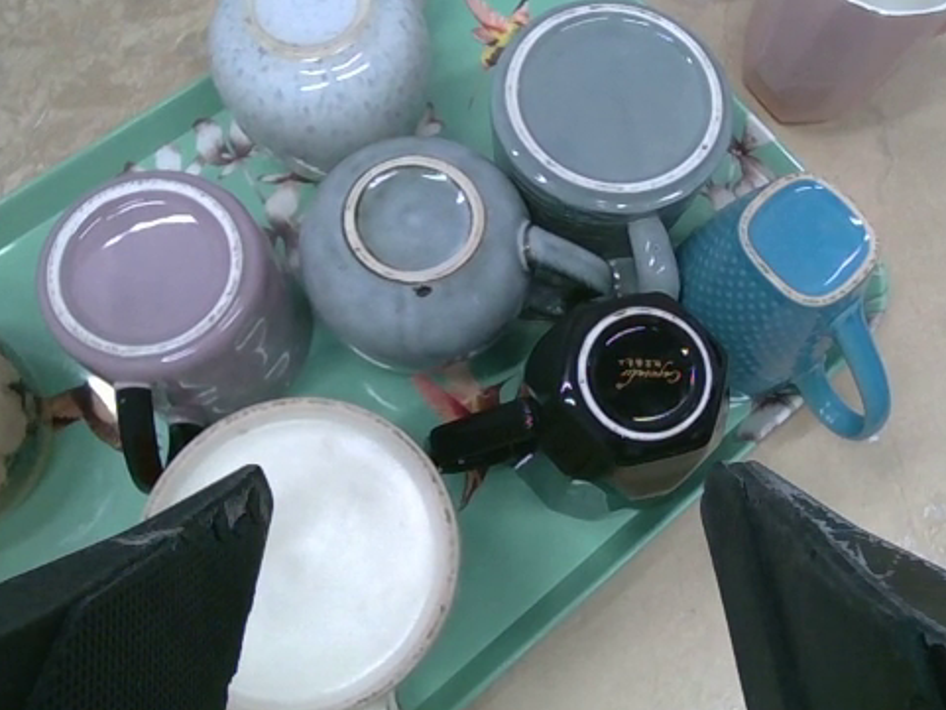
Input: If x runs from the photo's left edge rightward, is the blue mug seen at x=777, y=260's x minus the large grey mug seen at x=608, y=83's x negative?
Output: No.
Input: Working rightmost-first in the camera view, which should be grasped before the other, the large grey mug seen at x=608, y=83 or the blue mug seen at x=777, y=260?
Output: The blue mug.
